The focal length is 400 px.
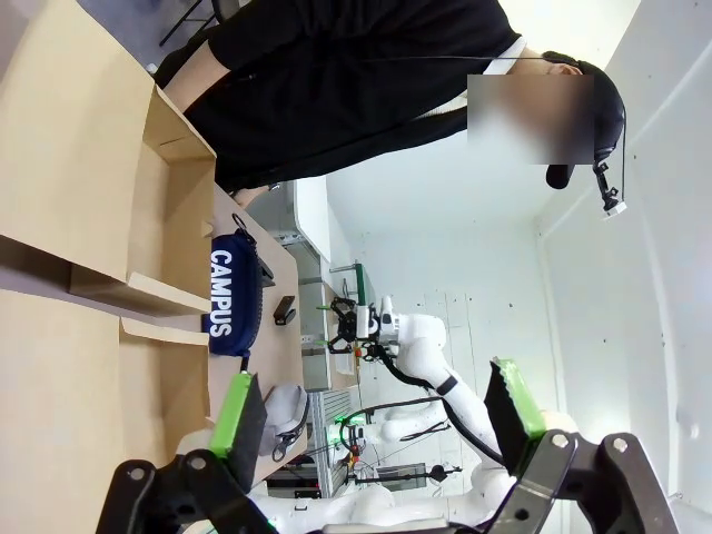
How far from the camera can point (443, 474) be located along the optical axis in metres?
2.225

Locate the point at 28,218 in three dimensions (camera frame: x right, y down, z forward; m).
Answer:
(-0.233, -0.039, 0.218)

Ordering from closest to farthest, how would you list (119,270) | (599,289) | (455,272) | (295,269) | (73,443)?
(73,443) → (119,270) → (295,269) → (599,289) → (455,272)

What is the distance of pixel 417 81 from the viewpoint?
67.1cm

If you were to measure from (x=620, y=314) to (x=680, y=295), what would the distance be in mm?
633

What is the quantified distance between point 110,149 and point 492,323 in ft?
11.235

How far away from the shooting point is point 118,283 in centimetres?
33.4

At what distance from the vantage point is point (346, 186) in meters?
3.222

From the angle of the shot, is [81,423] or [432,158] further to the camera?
[432,158]

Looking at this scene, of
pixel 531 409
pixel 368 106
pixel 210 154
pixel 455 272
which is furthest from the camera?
pixel 455 272

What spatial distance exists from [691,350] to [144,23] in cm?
332.4

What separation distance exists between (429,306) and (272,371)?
2.721 meters

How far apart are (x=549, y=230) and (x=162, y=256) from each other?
359.3cm

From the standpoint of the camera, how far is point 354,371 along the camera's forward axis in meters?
2.369

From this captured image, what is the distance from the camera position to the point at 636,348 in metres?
2.180

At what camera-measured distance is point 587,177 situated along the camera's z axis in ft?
8.987

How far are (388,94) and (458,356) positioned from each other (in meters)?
2.963

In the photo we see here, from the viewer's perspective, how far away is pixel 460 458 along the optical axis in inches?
114.24

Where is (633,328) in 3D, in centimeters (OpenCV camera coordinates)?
(185.3, 37.2, 223.1)

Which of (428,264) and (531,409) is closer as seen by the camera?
(531,409)

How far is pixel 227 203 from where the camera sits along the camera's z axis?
0.796 metres

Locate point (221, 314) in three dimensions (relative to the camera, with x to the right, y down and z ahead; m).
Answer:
(-0.232, 0.071, 0.672)

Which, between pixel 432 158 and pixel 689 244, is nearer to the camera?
pixel 689 244
